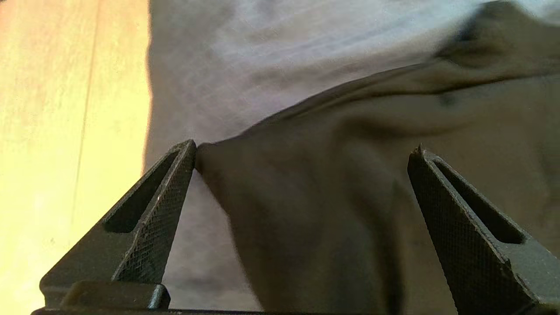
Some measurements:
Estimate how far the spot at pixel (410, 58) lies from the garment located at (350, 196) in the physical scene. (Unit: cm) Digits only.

9.4

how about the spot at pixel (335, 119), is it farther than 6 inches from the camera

No

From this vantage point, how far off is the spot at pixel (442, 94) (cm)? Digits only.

15.4

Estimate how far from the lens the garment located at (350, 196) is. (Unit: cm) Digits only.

10.3

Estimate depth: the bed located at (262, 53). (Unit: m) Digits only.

0.145

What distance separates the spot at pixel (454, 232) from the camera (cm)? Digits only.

6.8

